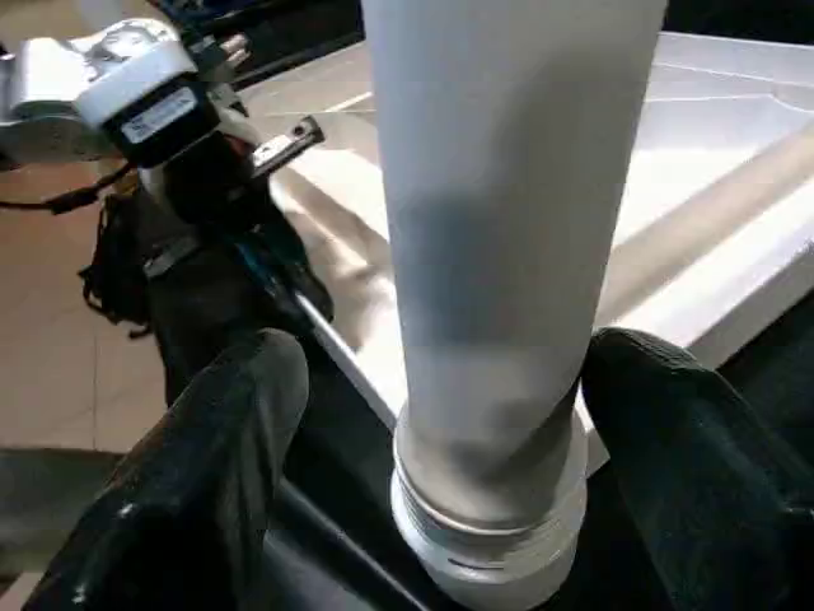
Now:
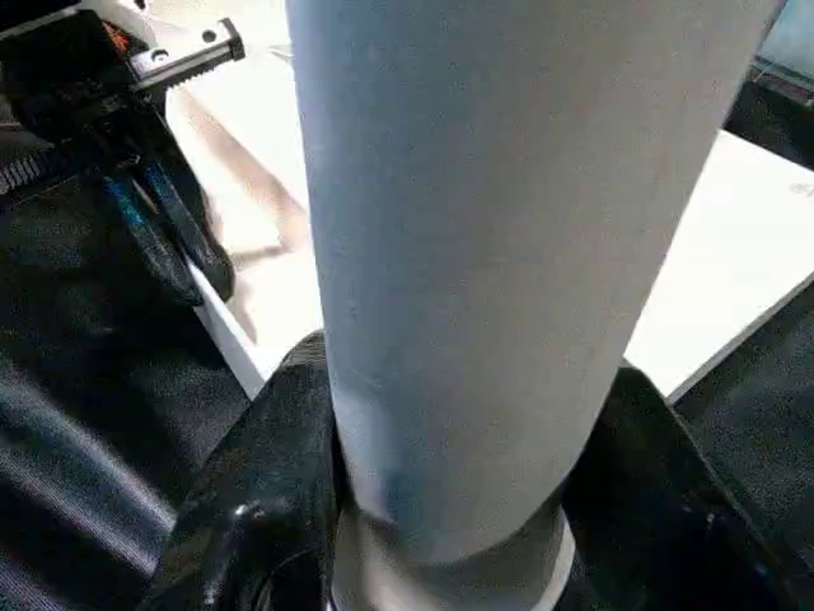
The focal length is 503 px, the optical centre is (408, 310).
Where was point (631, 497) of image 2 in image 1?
on the gripper
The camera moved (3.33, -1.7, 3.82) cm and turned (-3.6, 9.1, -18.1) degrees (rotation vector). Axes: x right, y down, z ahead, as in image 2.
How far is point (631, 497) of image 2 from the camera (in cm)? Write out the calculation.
In image 1: it moves with the camera, so can't triangulate
Estimated depth ≈ 6.8 cm
